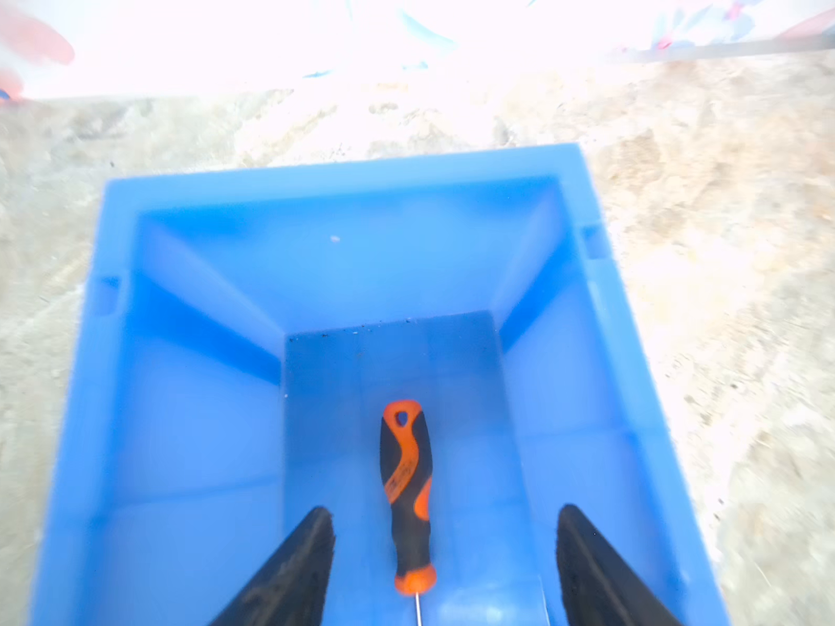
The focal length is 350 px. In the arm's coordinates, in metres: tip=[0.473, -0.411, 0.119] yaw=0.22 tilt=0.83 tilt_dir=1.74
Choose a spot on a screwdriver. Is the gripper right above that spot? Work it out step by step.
Screwdriver: at (406, 448)
Where the gripper would land: (433, 494)
Error right in the image ≈ -0.014 m
Error up in the image ≈ 0.021 m
Image right, in the arm's axes = (cos(yaw), sin(yaw)) = (cos(0.22), sin(0.22)) = (0.976, 0.218)
Image up, in the arm's axes = (-sin(yaw), cos(yaw)) = (-0.218, 0.976)
Move = error right × image right + error up × image up = -0.014 × (0.976, 0.218) + 0.021 × (-0.218, 0.976) = (-0.018, 0.017) m
New position = tip + move = (0.473, -0.411) + (-0.018, 0.017) = (0.455, -0.394) m
Length of the move = √((-0.018)² + 0.017²) = 0.025 m
Lined up (within 0.02 m)? 0.025 ≥ 0.02, so no
